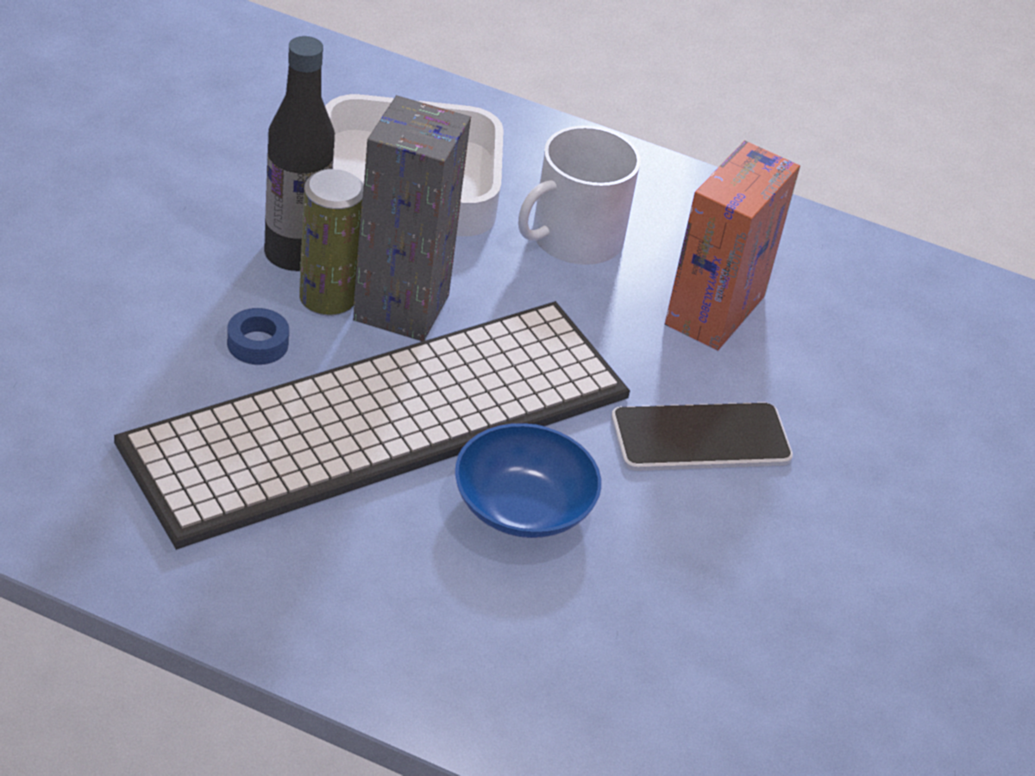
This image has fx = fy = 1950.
Q: What's the range from the camera to the can seen at 330,241, in feet? Number only.
A: 5.6
Q: How far is the bottle seen at 296,152 located from the bowl seen at 528,479, in feet? Number only.
A: 1.2
Q: Give the 3D distance separating the can seen at 330,241 and the mug seen at 580,206. Measure in feet. Number only.
A: 0.8
Q: distance from the point at 516,563 to the point at 472,152, in feet? Number only.
A: 1.8
